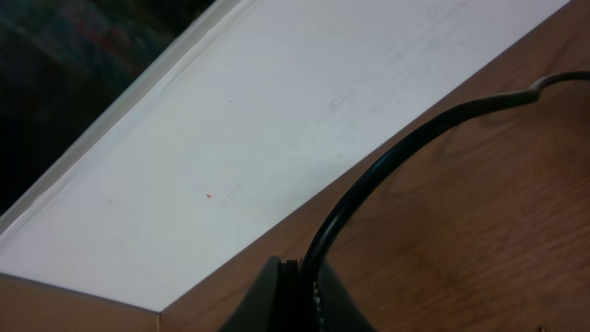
foreground pick, the point at (212, 20) vs the point at (258, 280): point at (258, 280)
the point at (210, 65) distance from the point at (258, 280) (mm): 401
depth to the point at (210, 65) (mm): 420
the point at (326, 73) camera distance (mm): 475
the point at (484, 303) depth estimate (mm): 362
the point at (116, 173) depth (mm): 470
the point at (368, 105) z distance from camera (mm): 532
